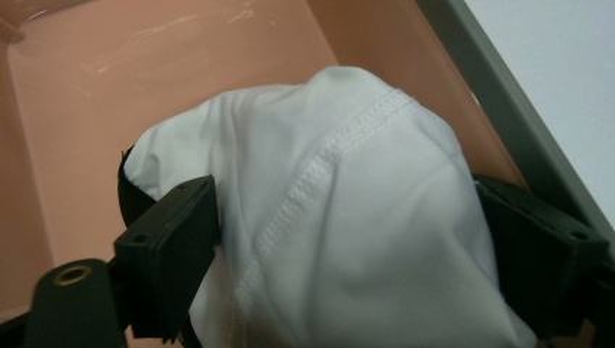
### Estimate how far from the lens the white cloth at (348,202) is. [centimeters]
6.7 centimeters

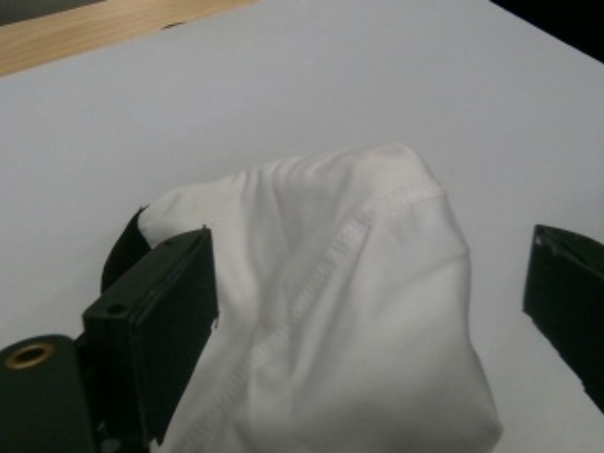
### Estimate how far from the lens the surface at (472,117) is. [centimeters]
27.0 centimeters

